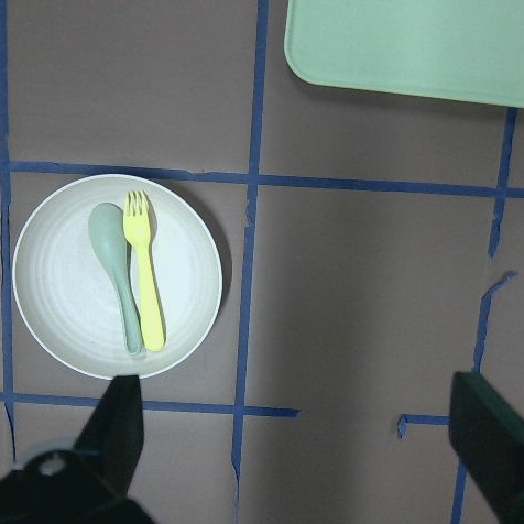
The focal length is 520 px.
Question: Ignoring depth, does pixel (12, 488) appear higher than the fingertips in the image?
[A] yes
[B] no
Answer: [B]

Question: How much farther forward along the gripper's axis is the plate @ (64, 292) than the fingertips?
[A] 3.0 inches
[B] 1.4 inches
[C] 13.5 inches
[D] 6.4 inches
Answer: [C]

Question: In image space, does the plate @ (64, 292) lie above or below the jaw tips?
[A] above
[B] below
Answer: [A]

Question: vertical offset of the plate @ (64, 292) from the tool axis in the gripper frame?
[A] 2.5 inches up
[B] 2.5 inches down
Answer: [B]

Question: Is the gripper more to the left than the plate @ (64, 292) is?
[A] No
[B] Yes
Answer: [A]

